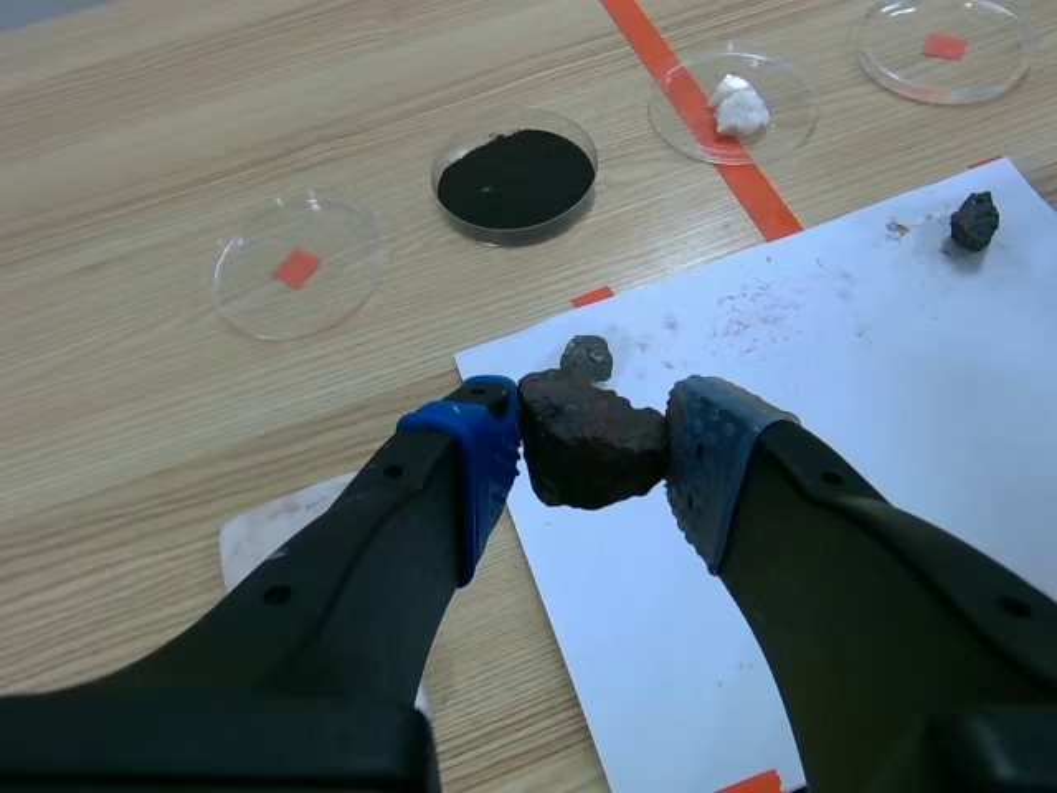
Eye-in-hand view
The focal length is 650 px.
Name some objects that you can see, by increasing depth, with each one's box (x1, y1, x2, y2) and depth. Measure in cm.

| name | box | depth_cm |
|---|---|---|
| small dark gray rock | [519, 370, 669, 509] | 12.9 |
| small dark gray rock | [560, 335, 613, 383] | 27.9 |
| white paper sheet | [456, 160, 1057, 793] | 28.1 |
| small dark gray rock | [950, 192, 999, 251] | 29.2 |
| orange tape | [601, 0, 803, 241] | 32.6 |
| orange tape | [273, 248, 319, 289] | 33.7 |
| clear petri dish | [213, 190, 383, 340] | 33.8 |
| white rock | [717, 86, 770, 137] | 34.3 |
| black powder | [438, 129, 595, 230] | 34.8 |
| white rock | [709, 74, 751, 109] | 35.2 |
| clear petri dish | [647, 43, 818, 165] | 36.5 |
| clear petri dish | [857, 0, 1032, 104] | 36.9 |
| orange tape | [923, 33, 968, 59] | 37.1 |

